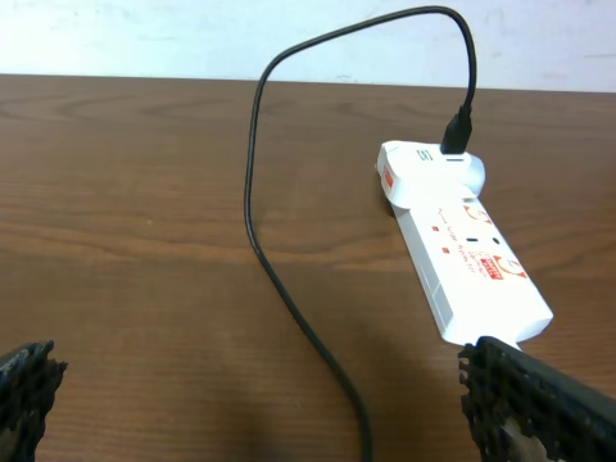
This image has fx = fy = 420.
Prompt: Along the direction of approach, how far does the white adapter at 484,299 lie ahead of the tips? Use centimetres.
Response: 12.8 centimetres

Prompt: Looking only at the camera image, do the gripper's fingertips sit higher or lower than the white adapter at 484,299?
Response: Lower

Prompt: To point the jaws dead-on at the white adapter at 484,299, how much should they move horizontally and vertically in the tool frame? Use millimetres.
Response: Right 133 millimetres, then down 64 millimetres

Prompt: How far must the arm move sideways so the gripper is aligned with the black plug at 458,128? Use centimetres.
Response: Right 14.8 centimetres

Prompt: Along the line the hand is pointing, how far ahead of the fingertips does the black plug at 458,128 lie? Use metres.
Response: 0.232 metres

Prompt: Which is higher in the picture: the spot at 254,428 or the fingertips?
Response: The fingertips

